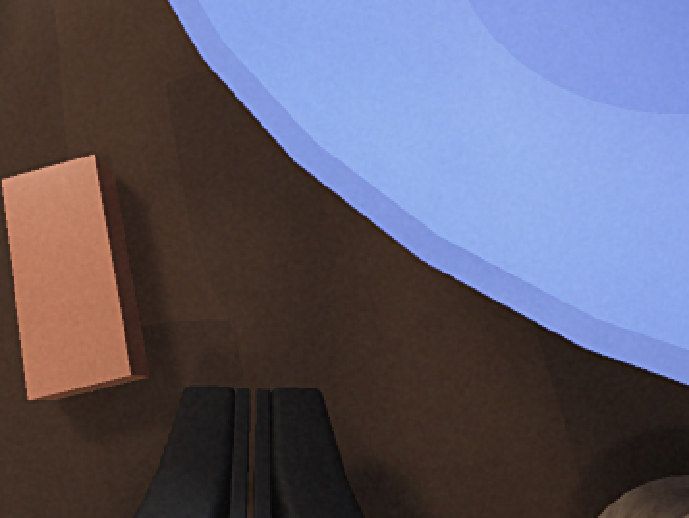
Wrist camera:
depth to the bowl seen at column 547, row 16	13.7cm
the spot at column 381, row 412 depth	12.7cm
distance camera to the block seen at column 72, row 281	12.0cm
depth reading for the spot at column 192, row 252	13.3cm
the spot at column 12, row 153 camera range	13.7cm
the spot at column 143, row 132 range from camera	13.8cm
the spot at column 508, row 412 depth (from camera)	12.7cm
